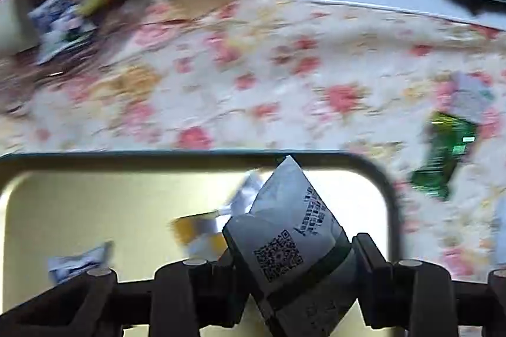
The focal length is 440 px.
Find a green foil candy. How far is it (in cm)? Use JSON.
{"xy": [449, 135], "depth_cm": 28.1}
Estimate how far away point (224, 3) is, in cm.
31.6
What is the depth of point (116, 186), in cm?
29.0
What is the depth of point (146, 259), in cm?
27.8
